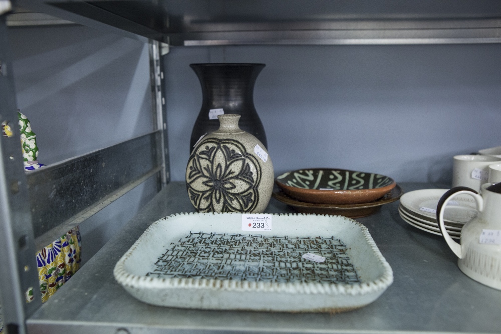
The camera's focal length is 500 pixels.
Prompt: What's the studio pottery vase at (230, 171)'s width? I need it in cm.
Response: 13.6 cm

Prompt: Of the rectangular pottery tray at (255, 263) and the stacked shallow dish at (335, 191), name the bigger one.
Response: the rectangular pottery tray

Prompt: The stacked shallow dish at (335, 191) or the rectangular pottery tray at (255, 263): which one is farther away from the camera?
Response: the stacked shallow dish

